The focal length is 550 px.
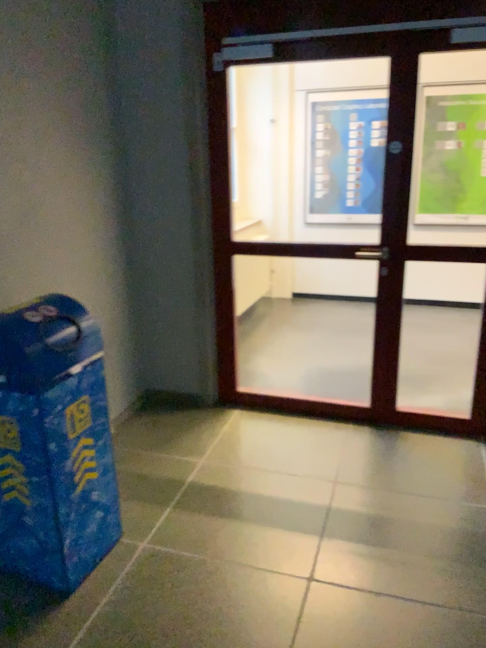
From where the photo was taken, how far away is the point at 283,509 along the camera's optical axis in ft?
8.38

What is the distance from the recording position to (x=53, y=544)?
207 cm

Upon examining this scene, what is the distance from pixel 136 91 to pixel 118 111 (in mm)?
153

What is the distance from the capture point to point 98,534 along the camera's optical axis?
86.2 inches

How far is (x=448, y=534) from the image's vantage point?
2359mm

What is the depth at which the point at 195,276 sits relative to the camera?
11.1 ft

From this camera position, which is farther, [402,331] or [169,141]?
[402,331]

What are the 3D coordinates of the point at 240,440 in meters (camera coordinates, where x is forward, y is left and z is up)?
(3.18, 0.01, -0.72)

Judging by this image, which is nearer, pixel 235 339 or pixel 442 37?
pixel 442 37

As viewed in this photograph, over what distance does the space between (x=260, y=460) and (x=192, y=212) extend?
1507 mm

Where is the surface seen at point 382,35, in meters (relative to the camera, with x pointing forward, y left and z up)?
(2.71, -0.70, 1.40)

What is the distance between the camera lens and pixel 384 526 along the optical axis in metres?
2.42

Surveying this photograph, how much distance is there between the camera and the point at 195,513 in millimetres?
2531

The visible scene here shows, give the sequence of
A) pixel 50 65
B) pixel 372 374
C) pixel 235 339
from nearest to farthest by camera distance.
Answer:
pixel 50 65, pixel 372 374, pixel 235 339

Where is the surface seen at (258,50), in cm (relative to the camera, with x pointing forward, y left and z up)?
(291, -9, 142)

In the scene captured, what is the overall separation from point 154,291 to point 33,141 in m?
1.29

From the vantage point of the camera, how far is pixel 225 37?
2955 millimetres

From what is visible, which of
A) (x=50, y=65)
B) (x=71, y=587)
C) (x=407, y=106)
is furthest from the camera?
(x=407, y=106)

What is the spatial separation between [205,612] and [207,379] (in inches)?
67.4

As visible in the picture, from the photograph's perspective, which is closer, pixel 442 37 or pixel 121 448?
pixel 442 37

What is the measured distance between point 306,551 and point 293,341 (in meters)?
2.70

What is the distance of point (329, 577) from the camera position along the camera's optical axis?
2143 millimetres

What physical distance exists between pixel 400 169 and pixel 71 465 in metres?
2.15
